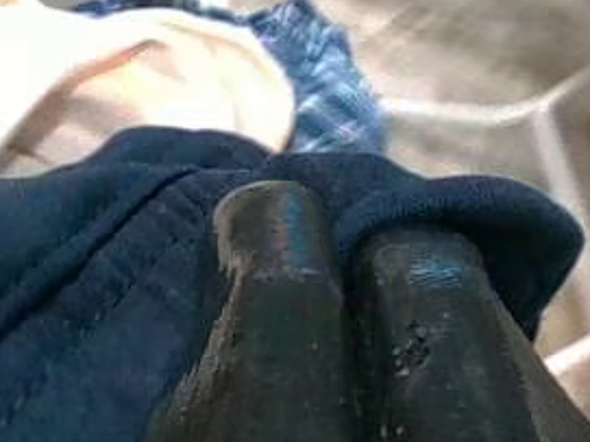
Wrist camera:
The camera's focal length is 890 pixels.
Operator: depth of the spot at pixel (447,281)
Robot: Approximately 72 mm
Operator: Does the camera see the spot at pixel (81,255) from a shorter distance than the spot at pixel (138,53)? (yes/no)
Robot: Yes
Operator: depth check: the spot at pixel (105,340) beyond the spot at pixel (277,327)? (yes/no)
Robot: Yes
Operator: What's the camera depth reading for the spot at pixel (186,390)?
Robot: Approximately 63 mm
